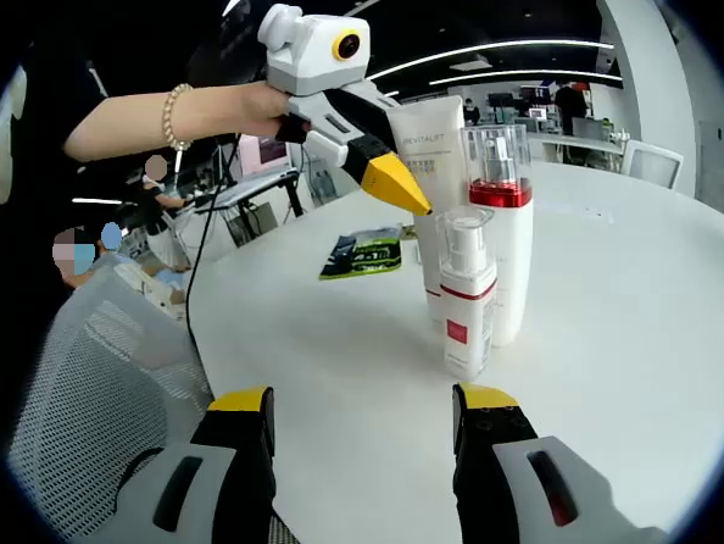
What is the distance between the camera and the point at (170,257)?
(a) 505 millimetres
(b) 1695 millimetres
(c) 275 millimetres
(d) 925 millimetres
b

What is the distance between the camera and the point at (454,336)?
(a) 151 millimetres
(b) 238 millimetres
a

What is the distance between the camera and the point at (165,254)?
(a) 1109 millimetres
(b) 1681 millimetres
b

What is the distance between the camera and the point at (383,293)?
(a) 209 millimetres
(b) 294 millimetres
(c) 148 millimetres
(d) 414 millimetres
b

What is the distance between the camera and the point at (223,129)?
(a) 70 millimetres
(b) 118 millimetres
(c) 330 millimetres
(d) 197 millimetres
d

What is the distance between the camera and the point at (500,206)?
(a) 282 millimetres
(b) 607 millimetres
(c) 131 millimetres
c

